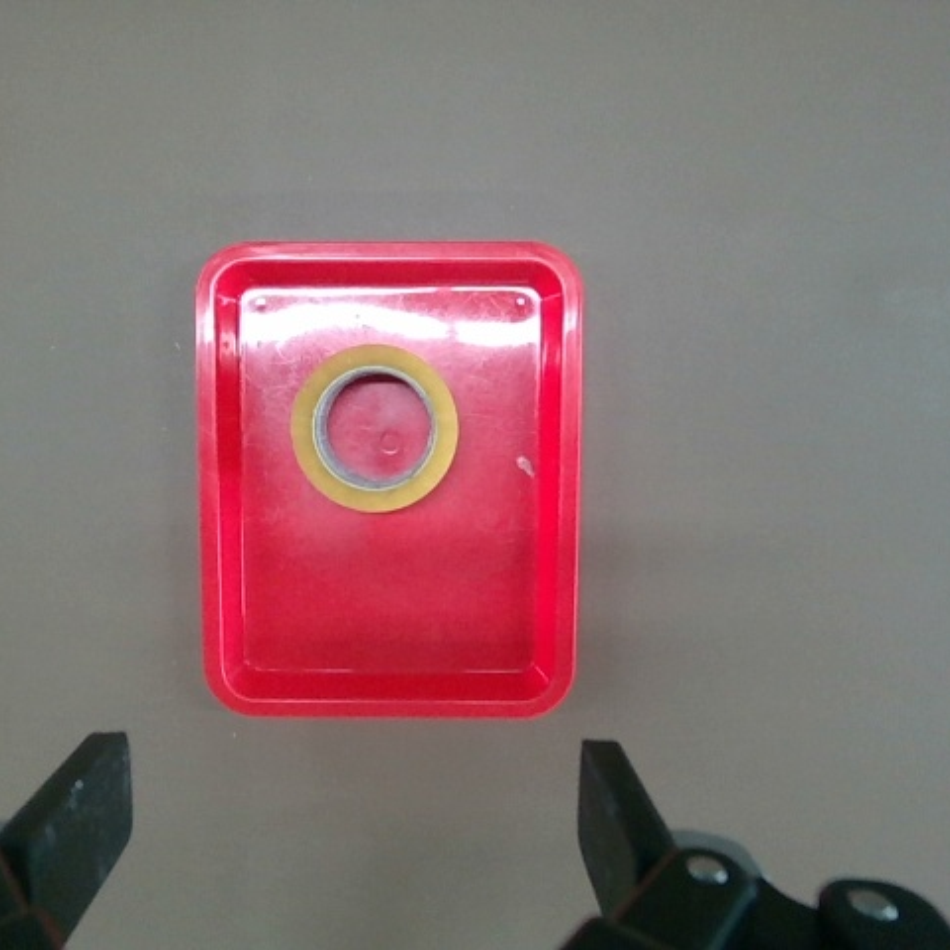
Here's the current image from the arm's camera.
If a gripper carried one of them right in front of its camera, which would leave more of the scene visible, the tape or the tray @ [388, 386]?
The tape.
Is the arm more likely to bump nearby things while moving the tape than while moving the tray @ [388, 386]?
No.
